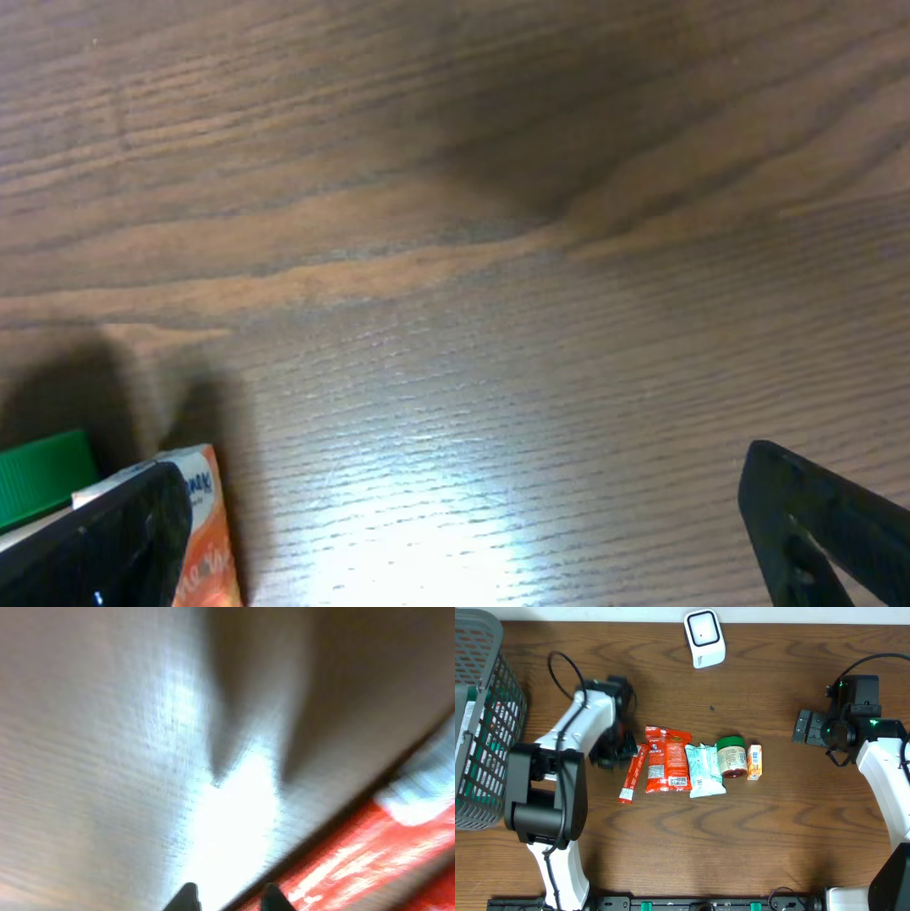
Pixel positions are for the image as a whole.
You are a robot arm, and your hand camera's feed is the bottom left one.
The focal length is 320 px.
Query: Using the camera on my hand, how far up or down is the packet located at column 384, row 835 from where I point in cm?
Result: Just 0.8cm up.
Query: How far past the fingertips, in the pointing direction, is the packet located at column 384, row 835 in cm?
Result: Estimated 2.1cm.
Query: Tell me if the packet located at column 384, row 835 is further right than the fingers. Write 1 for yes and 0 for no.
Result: 1
